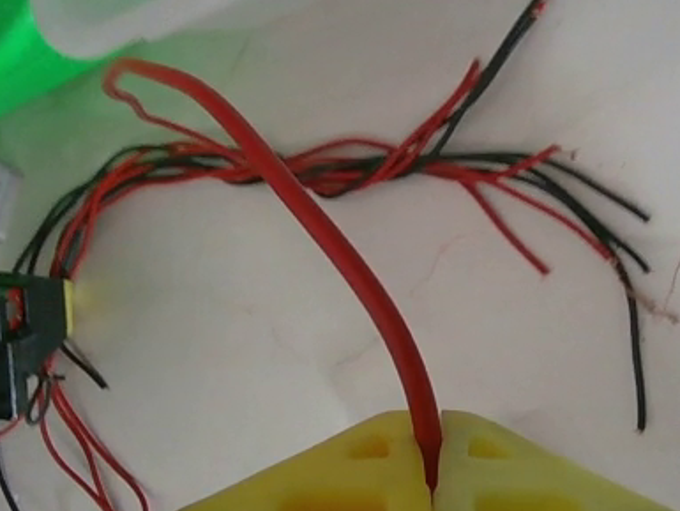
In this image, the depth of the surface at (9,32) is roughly 342 millimetres.
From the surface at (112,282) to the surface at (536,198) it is 269 millimetres.
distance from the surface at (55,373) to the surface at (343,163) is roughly 248 millimetres
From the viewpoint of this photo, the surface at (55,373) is 471 millimetres away.
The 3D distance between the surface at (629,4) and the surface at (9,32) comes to 288 millimetres.
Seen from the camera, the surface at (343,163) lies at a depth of 353 millimetres.
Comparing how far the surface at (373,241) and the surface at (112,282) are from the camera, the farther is the surface at (112,282).
